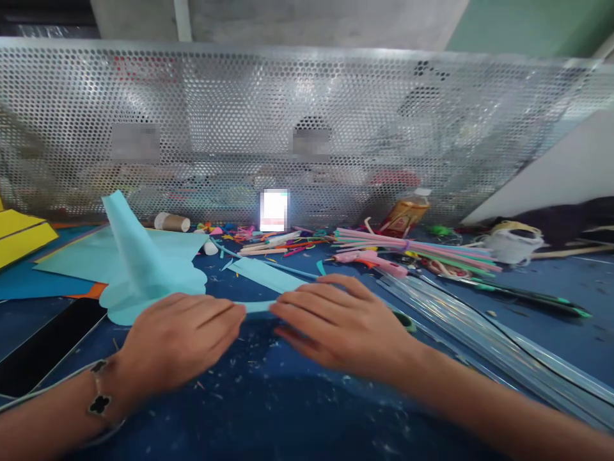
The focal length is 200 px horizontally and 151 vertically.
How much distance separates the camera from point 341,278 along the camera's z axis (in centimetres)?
24.8

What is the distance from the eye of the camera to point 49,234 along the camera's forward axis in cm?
28.8

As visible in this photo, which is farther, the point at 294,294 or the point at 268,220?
the point at 268,220

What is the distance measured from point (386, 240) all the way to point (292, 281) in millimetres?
274

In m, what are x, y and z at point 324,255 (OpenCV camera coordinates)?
(0.036, 0.078, 0.521)

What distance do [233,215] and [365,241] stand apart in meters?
0.384

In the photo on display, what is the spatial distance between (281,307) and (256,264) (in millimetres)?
225

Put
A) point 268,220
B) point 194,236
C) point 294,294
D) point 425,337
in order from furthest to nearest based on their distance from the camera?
1. point 268,220
2. point 194,236
3. point 425,337
4. point 294,294

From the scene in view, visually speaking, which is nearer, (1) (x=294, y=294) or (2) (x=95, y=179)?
(1) (x=294, y=294)

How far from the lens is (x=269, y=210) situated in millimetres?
534

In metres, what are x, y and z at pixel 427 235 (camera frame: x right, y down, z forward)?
(0.323, 0.017, 0.708)

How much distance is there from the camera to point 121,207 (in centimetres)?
17.2

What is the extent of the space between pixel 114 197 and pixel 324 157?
0.966 m

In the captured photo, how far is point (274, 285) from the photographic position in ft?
1.262

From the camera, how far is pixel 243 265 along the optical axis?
0.414 meters

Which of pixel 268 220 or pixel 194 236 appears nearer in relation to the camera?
pixel 194 236

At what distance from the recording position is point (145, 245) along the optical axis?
0.215 metres

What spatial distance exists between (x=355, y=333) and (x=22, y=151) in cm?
145.0

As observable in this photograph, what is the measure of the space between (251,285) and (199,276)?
0.102 m

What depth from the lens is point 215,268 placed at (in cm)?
39.0

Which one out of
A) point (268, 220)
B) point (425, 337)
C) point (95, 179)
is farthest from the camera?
point (95, 179)

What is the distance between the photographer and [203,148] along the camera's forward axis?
925 millimetres

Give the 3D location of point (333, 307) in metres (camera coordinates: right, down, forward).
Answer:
(0.023, 0.099, 0.213)
